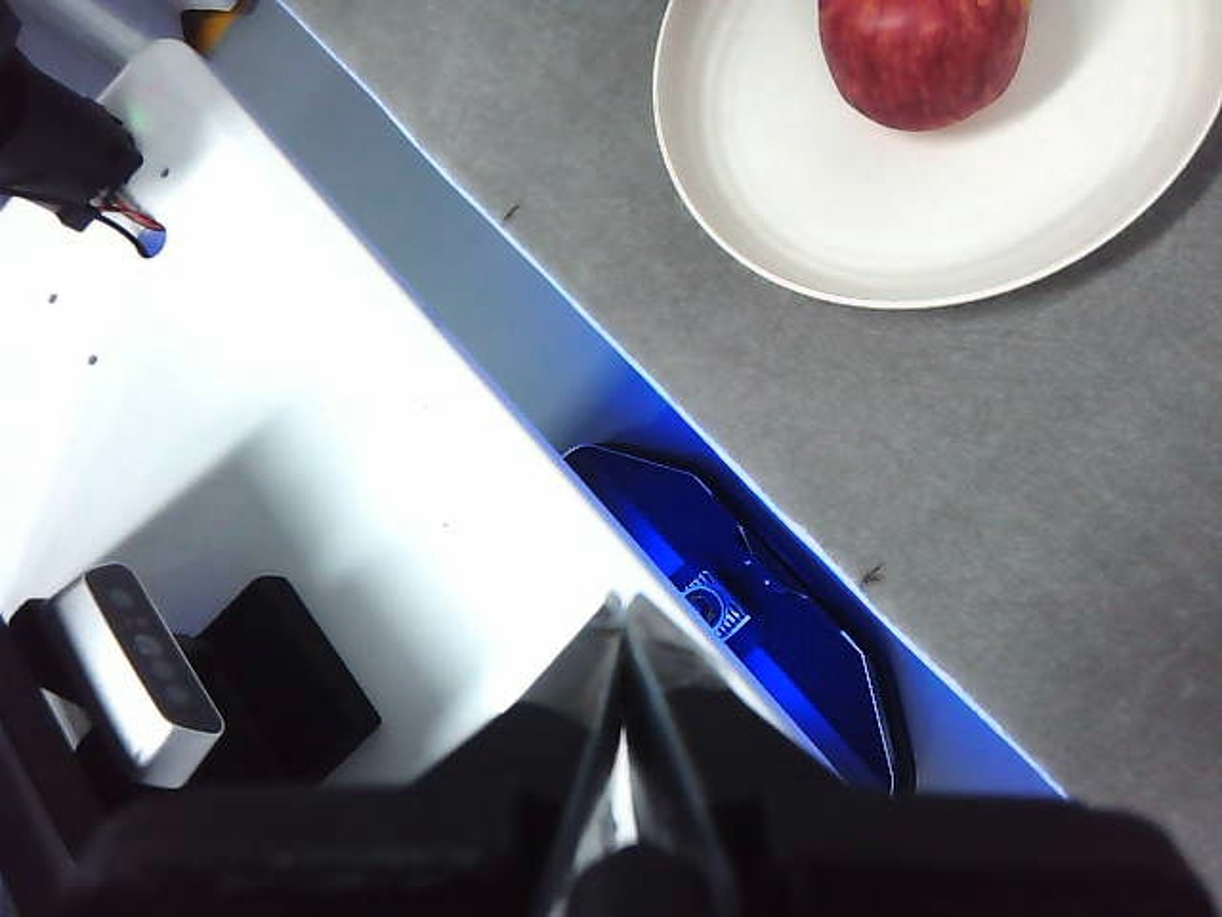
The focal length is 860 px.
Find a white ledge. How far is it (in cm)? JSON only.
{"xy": [289, 440], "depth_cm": 39.2}
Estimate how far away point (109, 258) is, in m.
0.451
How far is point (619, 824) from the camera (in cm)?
16.5
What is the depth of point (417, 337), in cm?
39.0
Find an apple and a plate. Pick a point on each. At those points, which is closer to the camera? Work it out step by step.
Apple: pixel (925, 54), depth ≈ 27.5 cm
Plate: pixel (841, 209), depth ≈ 33.2 cm
Compare the depths: 27.5 < 33.2
Answer: apple
